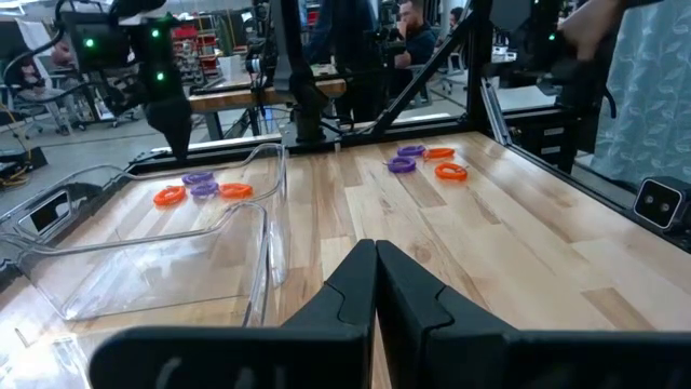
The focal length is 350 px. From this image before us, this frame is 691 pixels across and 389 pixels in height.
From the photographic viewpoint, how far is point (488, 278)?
0.33m

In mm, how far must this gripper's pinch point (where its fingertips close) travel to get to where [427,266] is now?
265

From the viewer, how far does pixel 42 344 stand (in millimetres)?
311

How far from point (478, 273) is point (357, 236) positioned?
14.6 centimetres

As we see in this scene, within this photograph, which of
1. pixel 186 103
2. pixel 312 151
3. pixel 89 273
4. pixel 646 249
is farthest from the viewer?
pixel 312 151

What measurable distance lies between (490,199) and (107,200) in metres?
0.65

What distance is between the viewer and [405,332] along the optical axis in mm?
73

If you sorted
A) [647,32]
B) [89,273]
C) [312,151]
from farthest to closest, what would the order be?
[647,32], [312,151], [89,273]

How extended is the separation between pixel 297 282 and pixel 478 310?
30.8cm

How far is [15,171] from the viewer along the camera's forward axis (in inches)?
119.76

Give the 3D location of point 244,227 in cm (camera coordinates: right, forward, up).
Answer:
(-14.0, 47.2, -4.0)

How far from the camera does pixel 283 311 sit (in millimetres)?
320

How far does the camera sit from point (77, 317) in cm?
34.0

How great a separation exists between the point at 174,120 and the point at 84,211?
24.1cm

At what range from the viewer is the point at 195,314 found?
32.7cm

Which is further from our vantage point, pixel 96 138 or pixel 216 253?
pixel 96 138

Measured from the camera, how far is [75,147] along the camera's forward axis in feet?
11.60

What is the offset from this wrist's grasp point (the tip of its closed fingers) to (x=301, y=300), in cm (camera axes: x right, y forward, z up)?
(-5.4, 22.0, -7.8)

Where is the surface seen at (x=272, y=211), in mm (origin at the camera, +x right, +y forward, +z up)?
(-110, 507, -19)

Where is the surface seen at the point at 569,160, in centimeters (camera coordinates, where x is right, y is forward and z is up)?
(52.1, 81.7, 8.8)

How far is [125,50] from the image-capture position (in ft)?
1.56

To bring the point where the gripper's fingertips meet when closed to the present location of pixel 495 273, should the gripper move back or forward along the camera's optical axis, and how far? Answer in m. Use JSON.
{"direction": "forward", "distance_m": 0.230}

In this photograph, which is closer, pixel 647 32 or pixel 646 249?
pixel 646 249

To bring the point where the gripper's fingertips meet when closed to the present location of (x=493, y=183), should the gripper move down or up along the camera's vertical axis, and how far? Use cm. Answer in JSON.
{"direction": "up", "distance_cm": 4.1}

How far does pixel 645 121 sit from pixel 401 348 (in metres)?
2.69

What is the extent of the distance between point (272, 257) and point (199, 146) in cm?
50.6
